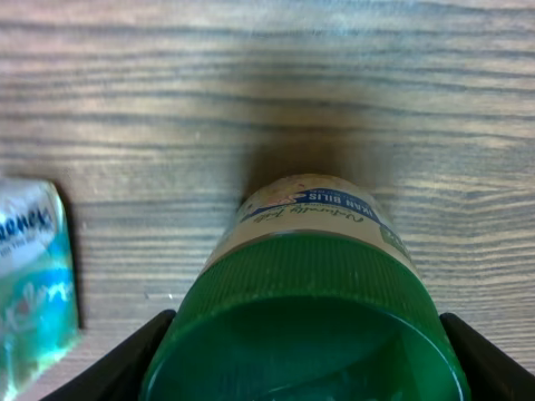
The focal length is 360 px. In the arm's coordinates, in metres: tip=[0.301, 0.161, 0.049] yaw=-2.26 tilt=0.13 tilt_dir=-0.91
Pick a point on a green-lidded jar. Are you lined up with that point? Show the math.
Green-lidded jar: pixel (305, 324)
Spot straight below the gripper: (315, 242)
Gap right in the picture ≈ -0.003 m
Gap up in the picture ≈ 0.022 m, after correcting for the viewing angle (in raw pixels, the point is below the landing spot)
Picture right, in the arm's axes = (cos(yaw), sin(yaw)) = (cos(-2.26), sin(-2.26)) = (-0.636, -0.772)
Picture up, in the arm's axes = (-sin(yaw), cos(yaw)) = (0.772, -0.636)
Move = gap right × picture right + gap up × picture up = -0.003 × (-0.636, -0.772) + 0.022 × (0.772, -0.636) = (0.019, -0.012) m
New position = tip + move = (0.301, 0.161) + (0.019, -0.012) = (0.320, 0.149) m
Distance to move = √(0.019² + (-0.012)²) = 0.022 m
Lined up (within 0.02 m)? 0.022 ≥ 0.02, so no
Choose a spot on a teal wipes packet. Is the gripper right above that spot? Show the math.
Teal wipes packet: pixel (21, 300)
Spot straight below the gripper: (315, 242)
Gap right in the picture ≈ -0.103 m
Gap up in the picture ≈ -0.010 m
Picture right, in the arm's axes = (cos(yaw), sin(yaw)) = (cos(-2.26), sin(-2.26)) = (-0.636, -0.772)
Picture up, in the arm's axes = (-sin(yaw), cos(yaw)) = (0.772, -0.636)
Move = gap right × picture right + gap up × picture up = -0.103 × (-0.636, -0.772) + (-0.010) × (0.772, -0.636) = (0.058, 0.086) m
New position = tip + move = (0.301, 0.161) + (0.058, 0.086) = (0.359, 0.247) m
Distance to move = √(0.058² + 0.086²) = 0.104 m
Lined up (within 0.02 m)? 0.104 ≥ 0.02, so no
